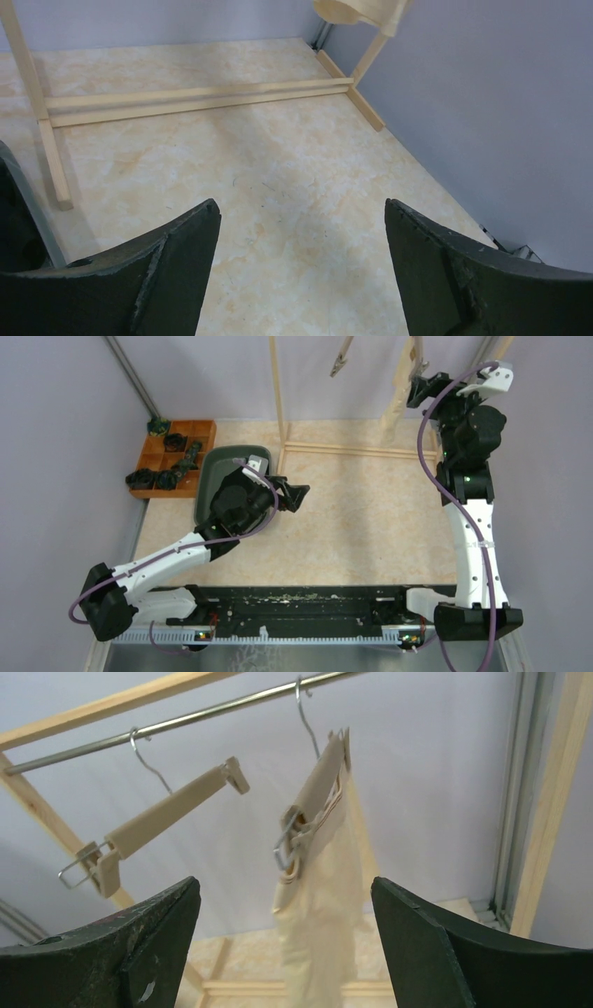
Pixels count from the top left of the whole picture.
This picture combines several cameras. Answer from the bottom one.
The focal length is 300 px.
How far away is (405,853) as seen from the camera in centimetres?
63.3

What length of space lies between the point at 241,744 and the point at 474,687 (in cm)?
37.4

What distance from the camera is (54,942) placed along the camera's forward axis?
0.072 metres

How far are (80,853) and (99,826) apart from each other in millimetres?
435

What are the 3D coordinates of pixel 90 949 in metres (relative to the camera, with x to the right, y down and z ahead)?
(-0.046, 0.024, 0.067)

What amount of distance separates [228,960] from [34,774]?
565 mm

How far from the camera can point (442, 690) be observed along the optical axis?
0.455 meters

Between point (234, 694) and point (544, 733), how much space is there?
1.544 ft

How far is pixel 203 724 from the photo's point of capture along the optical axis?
1.668 feet

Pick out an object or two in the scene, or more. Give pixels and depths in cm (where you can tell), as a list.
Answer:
- metal rail (209, 712): 28.7 cm
- beige hanger (318, 787)
- pale cream underwear (336, 889)

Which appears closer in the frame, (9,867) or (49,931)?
(9,867)

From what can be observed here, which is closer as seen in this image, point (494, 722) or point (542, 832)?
point (542, 832)

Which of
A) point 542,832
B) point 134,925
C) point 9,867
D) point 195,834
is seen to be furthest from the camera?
point 9,867

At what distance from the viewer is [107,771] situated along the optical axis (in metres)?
0.563

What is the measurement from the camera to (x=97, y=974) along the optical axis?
6.9 cm

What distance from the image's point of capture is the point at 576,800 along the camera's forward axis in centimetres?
38.5

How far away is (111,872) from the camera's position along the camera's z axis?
281 mm

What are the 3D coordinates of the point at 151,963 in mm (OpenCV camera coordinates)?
(-47, 39, 96)
